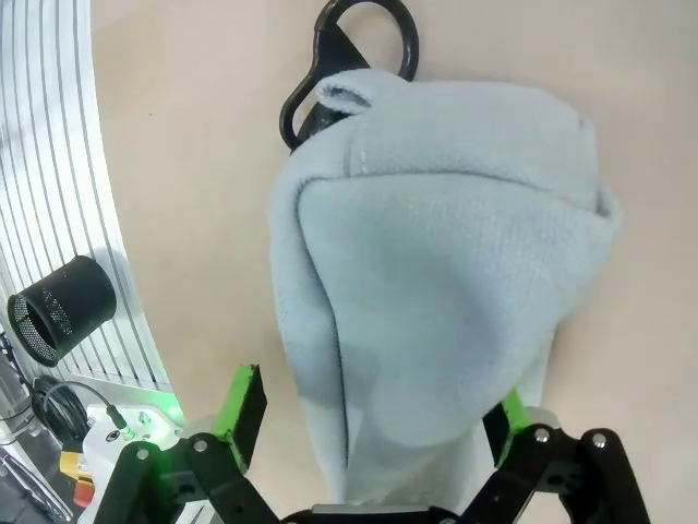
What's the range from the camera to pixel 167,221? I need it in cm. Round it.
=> 16cm.
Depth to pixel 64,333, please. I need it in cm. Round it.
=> 31cm.
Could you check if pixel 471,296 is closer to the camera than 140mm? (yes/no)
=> Yes.
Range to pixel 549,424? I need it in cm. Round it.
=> 10cm.
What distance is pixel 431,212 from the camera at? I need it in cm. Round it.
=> 8cm.
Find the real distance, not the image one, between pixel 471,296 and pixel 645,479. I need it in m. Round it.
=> 0.22m.
